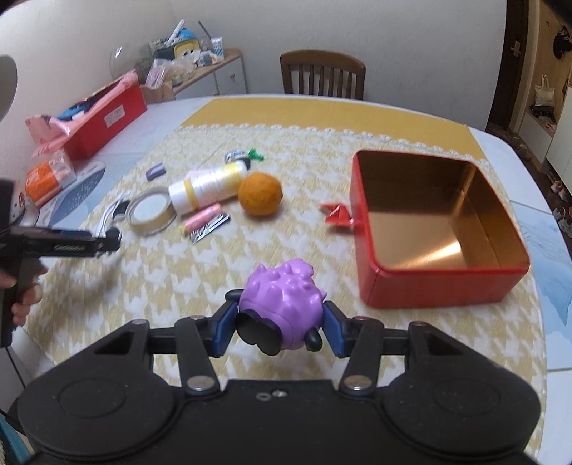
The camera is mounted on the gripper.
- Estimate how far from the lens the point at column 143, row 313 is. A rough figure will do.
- About 26 cm from the camera.
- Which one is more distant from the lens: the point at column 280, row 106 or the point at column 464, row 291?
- the point at column 280, row 106
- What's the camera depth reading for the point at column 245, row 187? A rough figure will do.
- Approximately 31 cm.
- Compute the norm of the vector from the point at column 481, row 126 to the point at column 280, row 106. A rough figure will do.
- The distance is about 116 cm.
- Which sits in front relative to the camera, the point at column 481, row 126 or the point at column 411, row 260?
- the point at column 411, row 260
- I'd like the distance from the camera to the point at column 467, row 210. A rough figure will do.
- I'd say 30 cm.
